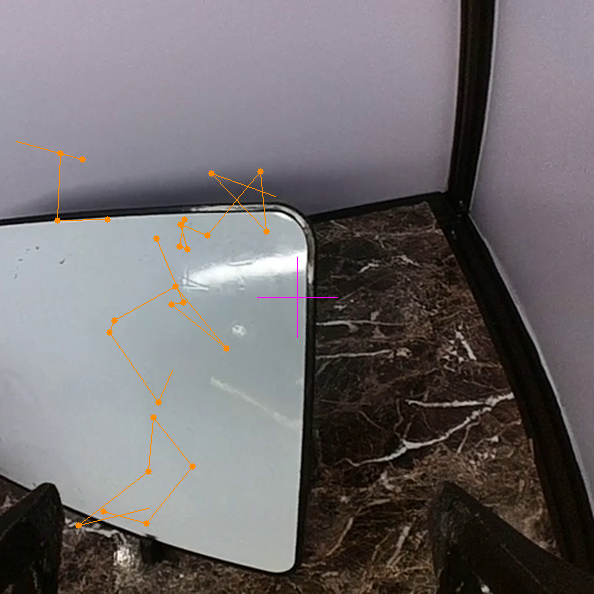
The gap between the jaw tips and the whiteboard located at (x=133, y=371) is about 23 cm.
